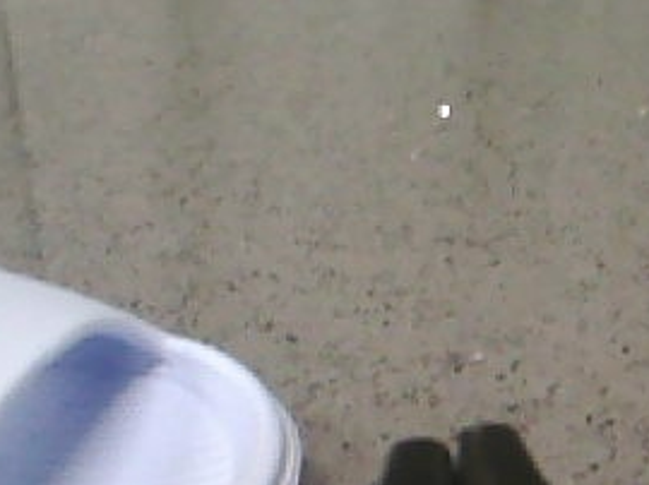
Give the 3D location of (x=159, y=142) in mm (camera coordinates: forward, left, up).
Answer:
(419, 57, 35)

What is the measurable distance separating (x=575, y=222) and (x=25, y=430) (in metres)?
0.18

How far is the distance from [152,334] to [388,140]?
0.18 meters

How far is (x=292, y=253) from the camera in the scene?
340 mm

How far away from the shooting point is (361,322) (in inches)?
12.02

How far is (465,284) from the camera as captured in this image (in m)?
0.32

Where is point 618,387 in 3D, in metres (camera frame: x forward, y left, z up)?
(0.273, -0.069, -0.034)

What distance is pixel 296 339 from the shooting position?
0.30 m

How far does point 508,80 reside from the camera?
0.46m

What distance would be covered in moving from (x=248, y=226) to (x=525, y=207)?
0.09 m

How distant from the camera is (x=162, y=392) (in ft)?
0.83

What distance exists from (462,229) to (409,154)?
58mm

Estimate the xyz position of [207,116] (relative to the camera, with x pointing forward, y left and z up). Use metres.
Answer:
(0.438, 0.042, 0.046)

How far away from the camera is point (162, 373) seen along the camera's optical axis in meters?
0.26

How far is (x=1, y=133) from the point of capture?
1.417 feet

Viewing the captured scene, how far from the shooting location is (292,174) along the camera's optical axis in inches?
15.34

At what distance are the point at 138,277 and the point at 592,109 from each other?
0.19m
